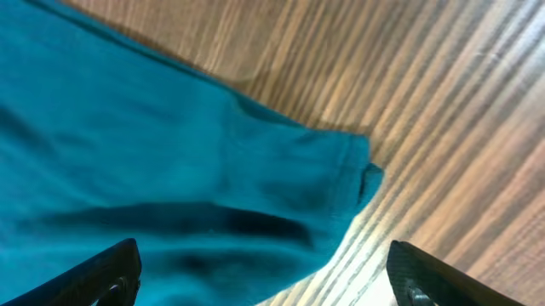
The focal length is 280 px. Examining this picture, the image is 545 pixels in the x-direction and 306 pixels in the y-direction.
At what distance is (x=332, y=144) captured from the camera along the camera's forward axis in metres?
0.145

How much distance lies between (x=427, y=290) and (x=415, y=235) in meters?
0.086

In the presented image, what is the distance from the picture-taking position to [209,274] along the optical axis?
0.195m

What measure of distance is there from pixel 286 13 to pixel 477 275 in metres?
0.172

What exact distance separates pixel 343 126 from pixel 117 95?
134 mm

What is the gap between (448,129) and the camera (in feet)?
0.428

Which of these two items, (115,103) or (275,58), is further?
(115,103)

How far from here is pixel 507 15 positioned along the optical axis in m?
0.112

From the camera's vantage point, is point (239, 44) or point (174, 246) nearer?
point (239, 44)

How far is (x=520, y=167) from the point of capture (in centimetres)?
12.9

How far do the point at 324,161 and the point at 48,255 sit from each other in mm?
246

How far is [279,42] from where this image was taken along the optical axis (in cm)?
13.5

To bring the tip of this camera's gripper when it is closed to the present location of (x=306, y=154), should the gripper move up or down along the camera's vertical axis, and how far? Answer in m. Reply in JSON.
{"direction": "up", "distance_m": 0.034}

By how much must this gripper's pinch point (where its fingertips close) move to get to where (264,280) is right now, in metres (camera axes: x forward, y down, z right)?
(0.089, 0.051, -0.004)

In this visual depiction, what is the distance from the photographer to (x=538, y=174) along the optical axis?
5.03 inches

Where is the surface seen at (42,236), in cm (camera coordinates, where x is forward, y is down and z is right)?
(22.4, 7.0, -18.7)

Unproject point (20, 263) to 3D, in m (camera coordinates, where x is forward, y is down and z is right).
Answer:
(0.242, 0.098, -0.220)

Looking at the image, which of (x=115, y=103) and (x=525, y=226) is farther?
(x=115, y=103)

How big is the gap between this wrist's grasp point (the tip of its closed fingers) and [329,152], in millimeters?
70

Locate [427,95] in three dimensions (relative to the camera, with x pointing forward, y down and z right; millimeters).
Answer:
(128, -26, 73)

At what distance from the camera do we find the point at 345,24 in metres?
0.126

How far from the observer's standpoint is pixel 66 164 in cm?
19.2

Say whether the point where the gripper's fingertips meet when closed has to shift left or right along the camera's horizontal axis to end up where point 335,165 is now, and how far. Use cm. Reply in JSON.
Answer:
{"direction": "right", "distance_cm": 3.5}

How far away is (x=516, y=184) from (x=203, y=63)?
0.167m

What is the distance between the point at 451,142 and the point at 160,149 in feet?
0.526
